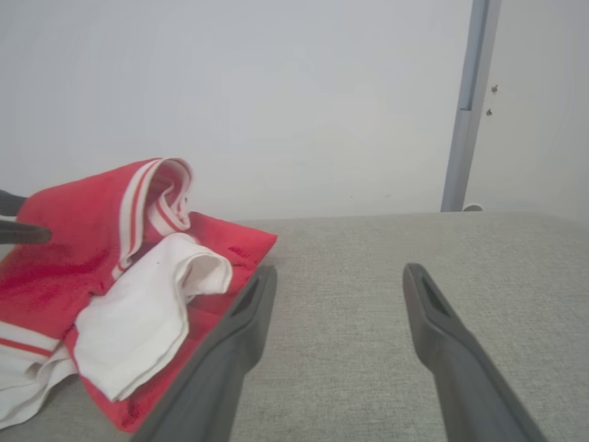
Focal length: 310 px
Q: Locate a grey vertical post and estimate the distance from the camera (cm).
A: (x=466, y=106), 51.4 centimeters
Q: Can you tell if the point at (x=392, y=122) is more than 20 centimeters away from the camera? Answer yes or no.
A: yes
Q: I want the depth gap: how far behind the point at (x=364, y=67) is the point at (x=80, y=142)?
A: 8.8 centimeters
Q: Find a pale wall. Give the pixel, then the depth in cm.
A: (x=308, y=87), 48.5 centimeters
